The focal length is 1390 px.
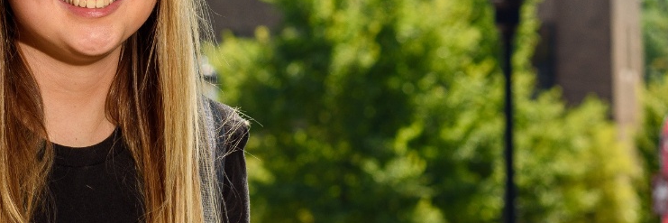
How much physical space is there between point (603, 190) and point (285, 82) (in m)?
27.7

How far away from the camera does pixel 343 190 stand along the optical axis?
24.3 meters

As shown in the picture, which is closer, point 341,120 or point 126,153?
point 126,153

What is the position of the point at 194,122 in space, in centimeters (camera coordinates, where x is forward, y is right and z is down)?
(217, -22, 2)

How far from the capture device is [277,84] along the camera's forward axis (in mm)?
24809

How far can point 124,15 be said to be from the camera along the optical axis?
2.06m

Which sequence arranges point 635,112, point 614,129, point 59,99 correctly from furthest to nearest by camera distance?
point 635,112 → point 614,129 → point 59,99

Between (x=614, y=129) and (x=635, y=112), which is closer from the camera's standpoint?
(x=614, y=129)

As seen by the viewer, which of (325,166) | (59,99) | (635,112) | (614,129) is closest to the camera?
(59,99)

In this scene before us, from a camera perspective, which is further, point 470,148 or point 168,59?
point 470,148

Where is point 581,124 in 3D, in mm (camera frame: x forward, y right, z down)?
(43134, 7573, 376)

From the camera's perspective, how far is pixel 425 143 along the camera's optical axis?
25115mm

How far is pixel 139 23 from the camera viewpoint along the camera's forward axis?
2.09 meters

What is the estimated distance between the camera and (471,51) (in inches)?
1140

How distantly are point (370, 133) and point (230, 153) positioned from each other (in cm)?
2229

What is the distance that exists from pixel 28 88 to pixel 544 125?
3369 cm

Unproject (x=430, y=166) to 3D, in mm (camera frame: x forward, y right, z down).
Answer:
(25027, 1713, 978)

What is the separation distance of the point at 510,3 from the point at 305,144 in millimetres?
14309

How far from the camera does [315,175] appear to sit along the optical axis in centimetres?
2417

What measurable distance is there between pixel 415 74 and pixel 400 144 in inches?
66.2

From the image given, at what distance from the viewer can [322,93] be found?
80.9 feet

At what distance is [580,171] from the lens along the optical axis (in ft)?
121

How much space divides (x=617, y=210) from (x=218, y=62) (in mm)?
29219
